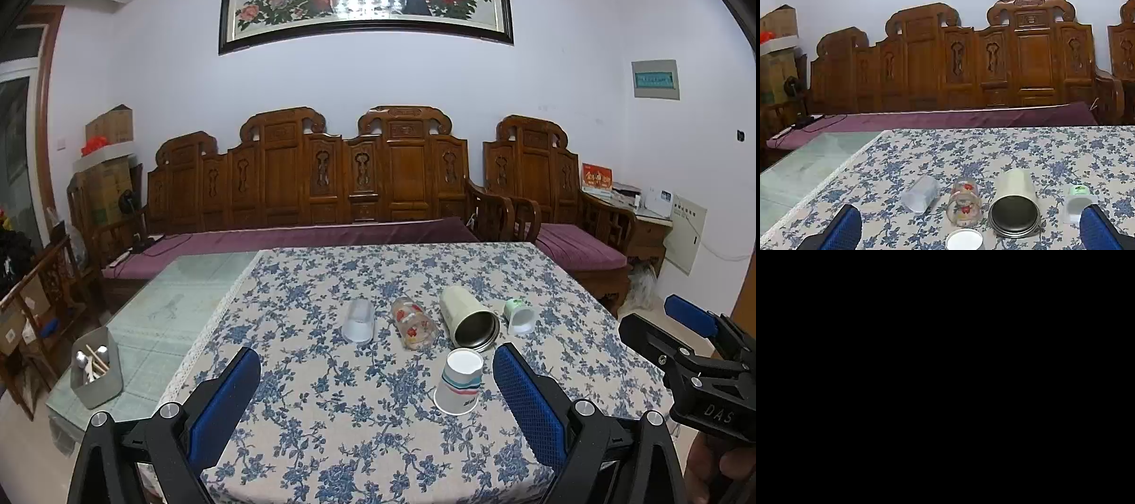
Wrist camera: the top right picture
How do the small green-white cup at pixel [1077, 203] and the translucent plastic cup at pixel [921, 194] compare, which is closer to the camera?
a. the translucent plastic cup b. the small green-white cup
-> b. the small green-white cup
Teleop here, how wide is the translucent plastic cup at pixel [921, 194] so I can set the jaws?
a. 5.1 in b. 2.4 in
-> b. 2.4 in
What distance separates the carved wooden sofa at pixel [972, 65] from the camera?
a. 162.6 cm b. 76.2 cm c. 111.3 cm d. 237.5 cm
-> a. 162.6 cm
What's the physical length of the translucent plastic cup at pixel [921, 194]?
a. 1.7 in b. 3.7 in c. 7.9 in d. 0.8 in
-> b. 3.7 in
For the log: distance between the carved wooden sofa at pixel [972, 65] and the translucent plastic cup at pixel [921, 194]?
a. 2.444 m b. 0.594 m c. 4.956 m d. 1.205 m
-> d. 1.205 m
